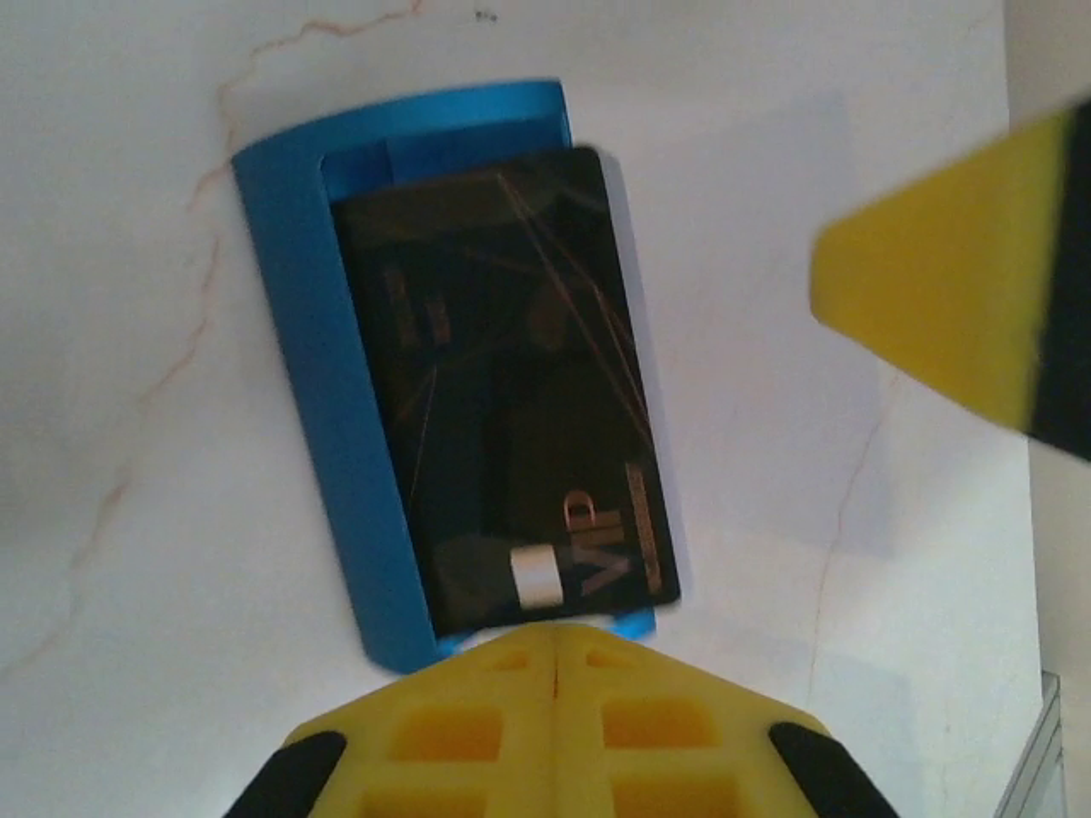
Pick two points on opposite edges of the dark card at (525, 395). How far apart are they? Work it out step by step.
True span ≈ 4.7 cm
Edge pixels: (386, 426), (639, 370)
Span in the image = √((639 - 386)² + (426 - 370)²) = 259 px
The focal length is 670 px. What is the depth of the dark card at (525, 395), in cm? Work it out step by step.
Depth = focal length · true span / span in the image = 670 · 4.7 / 259 = 12.2 cm
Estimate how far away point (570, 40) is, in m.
0.177
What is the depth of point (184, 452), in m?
0.120
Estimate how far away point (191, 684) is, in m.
0.122
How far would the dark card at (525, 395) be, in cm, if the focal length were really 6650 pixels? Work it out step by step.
Depth = focal length · true span / span in the image = 6650 · 4.7 / 259 = 120.7 cm
